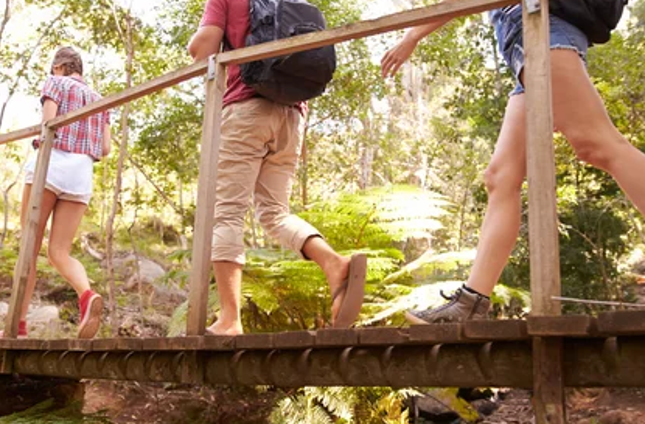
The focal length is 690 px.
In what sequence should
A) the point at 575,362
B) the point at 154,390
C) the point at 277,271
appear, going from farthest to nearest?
1. the point at 154,390
2. the point at 277,271
3. the point at 575,362

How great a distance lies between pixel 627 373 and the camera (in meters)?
2.10

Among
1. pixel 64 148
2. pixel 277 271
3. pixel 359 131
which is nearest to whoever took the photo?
pixel 64 148

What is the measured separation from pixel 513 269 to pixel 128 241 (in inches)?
382

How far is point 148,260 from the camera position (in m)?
16.1

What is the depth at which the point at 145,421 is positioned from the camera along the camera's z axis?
259 inches

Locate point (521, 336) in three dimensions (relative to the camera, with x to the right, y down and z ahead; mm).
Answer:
(617, 387, 2192)

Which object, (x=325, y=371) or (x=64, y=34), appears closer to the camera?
(x=325, y=371)

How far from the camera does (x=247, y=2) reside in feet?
10.9

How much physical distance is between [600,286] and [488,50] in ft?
14.1

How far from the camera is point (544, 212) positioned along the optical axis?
221cm

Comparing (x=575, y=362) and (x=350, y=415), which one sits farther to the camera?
(x=350, y=415)

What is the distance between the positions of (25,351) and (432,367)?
291 centimetres

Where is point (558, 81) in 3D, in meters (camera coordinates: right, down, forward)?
(0.79, -0.44, 2.36)

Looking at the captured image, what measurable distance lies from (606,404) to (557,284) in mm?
6828

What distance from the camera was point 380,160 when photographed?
623 inches

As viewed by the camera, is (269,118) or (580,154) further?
(269,118)

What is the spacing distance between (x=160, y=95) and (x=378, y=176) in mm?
7432

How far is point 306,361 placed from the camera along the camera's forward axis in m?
2.90

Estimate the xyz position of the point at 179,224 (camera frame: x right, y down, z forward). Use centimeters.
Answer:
(-378, 33, 1812)

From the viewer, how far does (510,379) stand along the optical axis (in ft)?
7.72

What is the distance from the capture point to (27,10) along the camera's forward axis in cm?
1697

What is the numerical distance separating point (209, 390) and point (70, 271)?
3.13m
